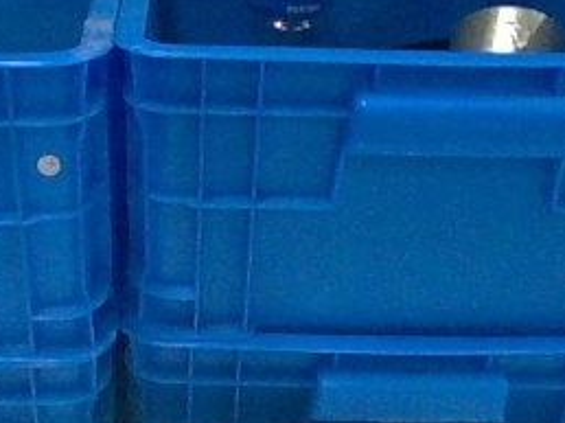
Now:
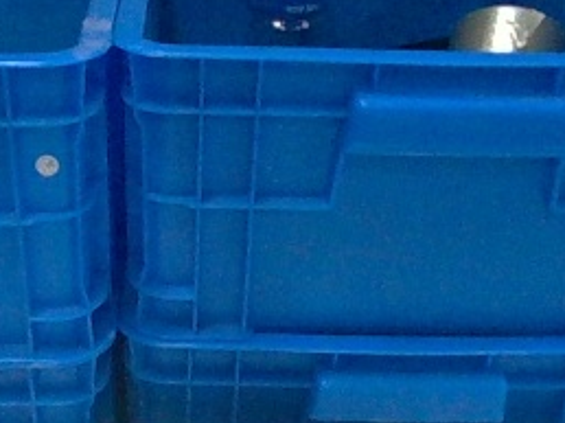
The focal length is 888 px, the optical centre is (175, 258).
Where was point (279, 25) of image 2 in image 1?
[280, 25]
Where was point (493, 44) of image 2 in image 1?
[494, 45]
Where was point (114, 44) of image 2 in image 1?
[116, 45]
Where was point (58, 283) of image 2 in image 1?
[59, 283]
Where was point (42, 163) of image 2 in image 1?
[44, 163]
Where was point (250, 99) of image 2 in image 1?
[252, 99]
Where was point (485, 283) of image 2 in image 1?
[485, 283]
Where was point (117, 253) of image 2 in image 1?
[118, 252]
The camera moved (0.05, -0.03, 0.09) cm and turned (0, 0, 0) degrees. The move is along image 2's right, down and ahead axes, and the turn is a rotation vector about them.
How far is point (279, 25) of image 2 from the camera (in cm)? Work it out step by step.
Match in image 1: (280, 25)
Lens distortion: small
Without the rotation = (280, 25) rotated by (0, 0, 0) degrees = (280, 25)
Shift in x = 280 - 279 = 1 px, too small to triangulate
Estimated depth: about 71.3 cm
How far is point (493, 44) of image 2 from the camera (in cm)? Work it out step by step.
Match in image 1: (494, 45)
Lens distortion: small
Without the rotation = (494, 45) rotated by (0, 0, 0) degrees = (494, 45)
Shift in x = 494 - 493 = 1 px, too small to triangulate
Estimated depth: about 59.4 cm
